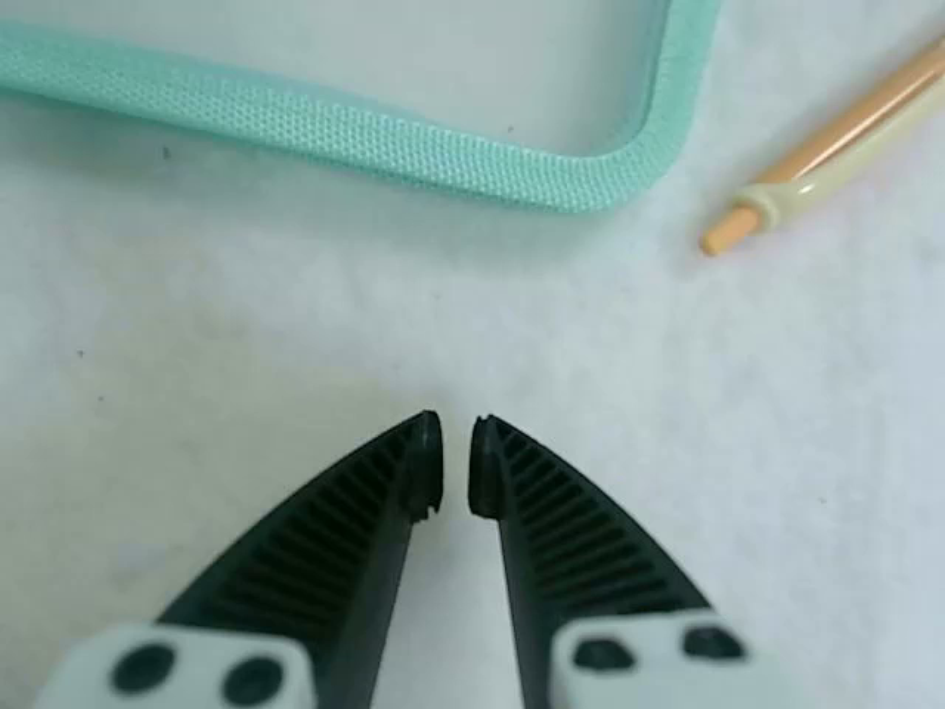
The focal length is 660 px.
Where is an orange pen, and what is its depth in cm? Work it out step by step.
Position in the image: (827, 141)
Edges: (815, 132), (849, 176)
Size in pixels = √((849 − 815)² + (176 − 132)²) = 56 px
Physical size ≈ 1.4 cm
Distance from the camera = focal length × physical size ÷ size in pixels = 660 × 1.4 ÷ 56 = 16.5 cm
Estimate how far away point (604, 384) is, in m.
0.167
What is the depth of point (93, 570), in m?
0.157
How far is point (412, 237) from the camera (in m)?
0.166
